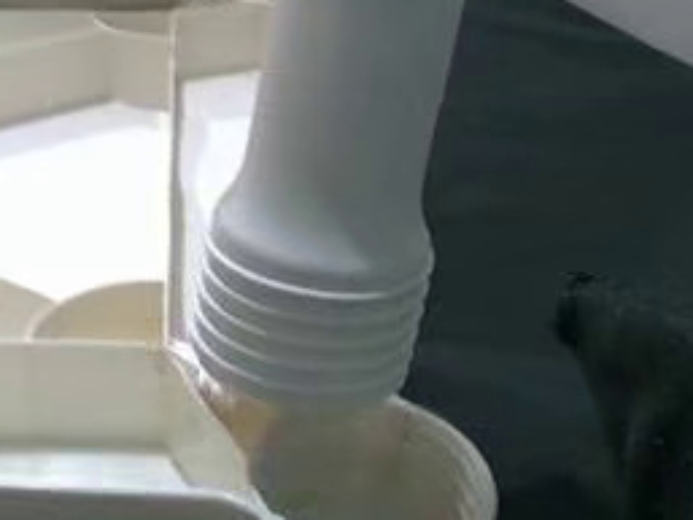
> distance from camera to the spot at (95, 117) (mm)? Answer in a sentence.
The spot at (95, 117) is at a depth of 425 mm.
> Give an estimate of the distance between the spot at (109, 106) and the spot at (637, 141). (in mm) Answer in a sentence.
The Euclidean distance from the spot at (109, 106) to the spot at (637, 141) measures 216 mm.
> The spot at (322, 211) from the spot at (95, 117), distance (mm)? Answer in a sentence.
The distance separating the spot at (322, 211) and the spot at (95, 117) is roughly 250 mm.
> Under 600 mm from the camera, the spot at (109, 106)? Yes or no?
Yes.
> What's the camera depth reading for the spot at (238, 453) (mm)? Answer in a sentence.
The camera sees the spot at (238, 453) at a depth of 242 mm.
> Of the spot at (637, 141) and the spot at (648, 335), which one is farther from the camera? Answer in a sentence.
Of the pair the spot at (648, 335) and the spot at (637, 141), the one farther out is the spot at (637, 141).
